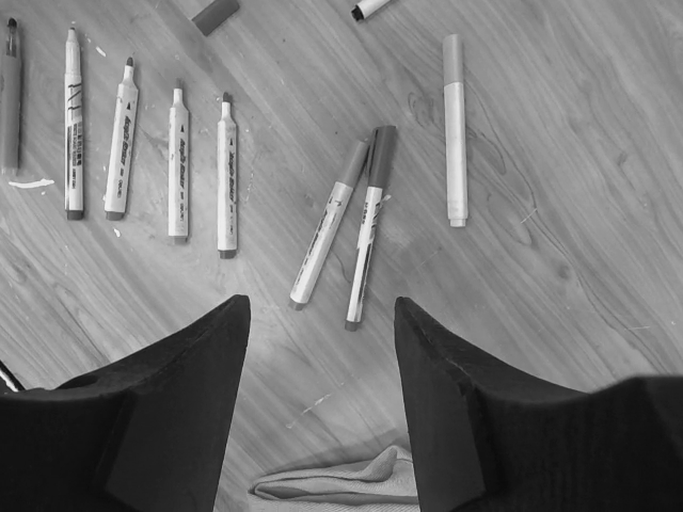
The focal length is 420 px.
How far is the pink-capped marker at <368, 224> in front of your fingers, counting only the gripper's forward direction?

Approximately 11.3 cm

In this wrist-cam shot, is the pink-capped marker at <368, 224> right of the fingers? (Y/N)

Y

